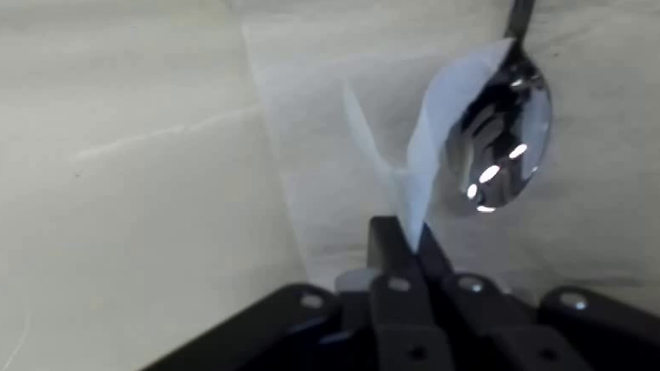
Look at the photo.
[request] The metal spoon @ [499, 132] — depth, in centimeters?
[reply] It's 21.4 cm away.
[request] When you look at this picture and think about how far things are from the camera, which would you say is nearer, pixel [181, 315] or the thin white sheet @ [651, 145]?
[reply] The thin white sheet @ [651, 145], I think.
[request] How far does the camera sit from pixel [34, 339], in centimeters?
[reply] Approximately 30.4 cm.
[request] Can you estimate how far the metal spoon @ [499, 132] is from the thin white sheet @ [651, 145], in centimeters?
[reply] They're about 5.9 cm apart.
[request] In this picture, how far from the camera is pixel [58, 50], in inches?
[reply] It's 8.6 in away.
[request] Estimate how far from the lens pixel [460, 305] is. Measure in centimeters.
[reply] 12.2 cm, roughly.
